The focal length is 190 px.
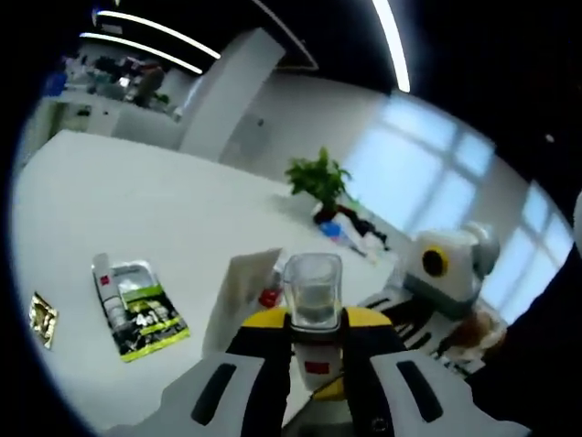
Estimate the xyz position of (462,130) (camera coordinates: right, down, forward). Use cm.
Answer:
(214.6, -117.0, 155.2)

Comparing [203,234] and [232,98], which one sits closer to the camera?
[203,234]

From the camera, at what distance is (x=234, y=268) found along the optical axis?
12.2 centimetres

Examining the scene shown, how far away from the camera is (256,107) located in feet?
10.043

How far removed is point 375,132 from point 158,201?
2.471m

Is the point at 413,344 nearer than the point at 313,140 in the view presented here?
Yes

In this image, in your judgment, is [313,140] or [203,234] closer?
[203,234]

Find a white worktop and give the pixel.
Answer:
(134, 201)

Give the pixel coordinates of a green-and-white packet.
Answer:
[139,311]

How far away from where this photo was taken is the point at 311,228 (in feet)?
3.094

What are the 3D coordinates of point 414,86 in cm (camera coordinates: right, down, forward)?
(161.8, -182.8, 177.6)

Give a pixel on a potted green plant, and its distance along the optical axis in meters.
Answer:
[319, 182], 0.922 meters

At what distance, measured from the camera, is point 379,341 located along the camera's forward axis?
0.212ft

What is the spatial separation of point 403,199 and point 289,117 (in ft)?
6.696

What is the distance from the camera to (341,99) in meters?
2.377

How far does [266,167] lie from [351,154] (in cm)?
130.1

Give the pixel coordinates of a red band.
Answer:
(269, 298)

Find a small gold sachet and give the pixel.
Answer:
(41, 318)

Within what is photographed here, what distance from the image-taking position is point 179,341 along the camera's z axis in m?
0.187

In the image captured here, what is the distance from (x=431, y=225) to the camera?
5.939 ft

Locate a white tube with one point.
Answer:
(109, 291)

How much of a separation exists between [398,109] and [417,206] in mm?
1330

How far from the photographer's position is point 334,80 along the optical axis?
243.4 centimetres
